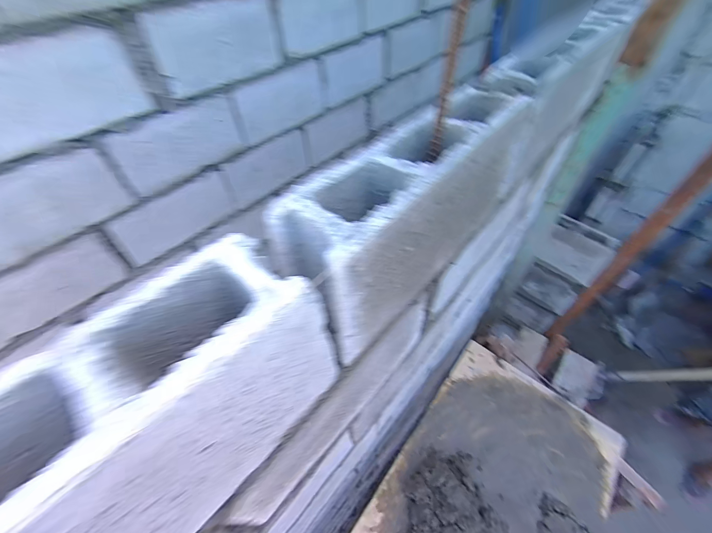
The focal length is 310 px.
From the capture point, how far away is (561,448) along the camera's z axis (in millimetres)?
972

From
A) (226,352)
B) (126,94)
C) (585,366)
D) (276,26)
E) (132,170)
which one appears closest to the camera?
(226,352)

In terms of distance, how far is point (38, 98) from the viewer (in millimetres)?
710

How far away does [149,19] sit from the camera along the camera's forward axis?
791 millimetres

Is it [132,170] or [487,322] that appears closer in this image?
[132,170]

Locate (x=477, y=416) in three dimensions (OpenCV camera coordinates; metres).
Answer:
(0.399, 0.496, 1.005)

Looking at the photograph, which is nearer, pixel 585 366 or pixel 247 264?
pixel 247 264

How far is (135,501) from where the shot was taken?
0.190 m

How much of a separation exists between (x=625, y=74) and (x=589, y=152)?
0.212 metres

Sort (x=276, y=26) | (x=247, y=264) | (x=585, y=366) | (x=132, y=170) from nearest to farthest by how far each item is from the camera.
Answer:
(x=247, y=264), (x=132, y=170), (x=276, y=26), (x=585, y=366)

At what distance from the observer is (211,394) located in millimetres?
194

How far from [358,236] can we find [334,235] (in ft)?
0.067

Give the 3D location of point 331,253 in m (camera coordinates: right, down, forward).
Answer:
(-0.020, -0.010, 0.247)

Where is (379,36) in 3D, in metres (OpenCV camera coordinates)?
(0.109, -1.067, 1.417)

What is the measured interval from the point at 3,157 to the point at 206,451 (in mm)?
933

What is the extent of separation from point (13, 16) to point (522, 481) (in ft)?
5.606

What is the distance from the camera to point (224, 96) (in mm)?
1030

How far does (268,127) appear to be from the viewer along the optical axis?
120.1 cm

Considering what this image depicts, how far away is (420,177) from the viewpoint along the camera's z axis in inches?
11.83

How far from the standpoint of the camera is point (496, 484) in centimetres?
91.4

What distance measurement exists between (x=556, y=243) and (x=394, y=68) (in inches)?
45.04

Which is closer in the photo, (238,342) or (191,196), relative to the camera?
(238,342)

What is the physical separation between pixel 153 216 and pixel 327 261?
1.012 m
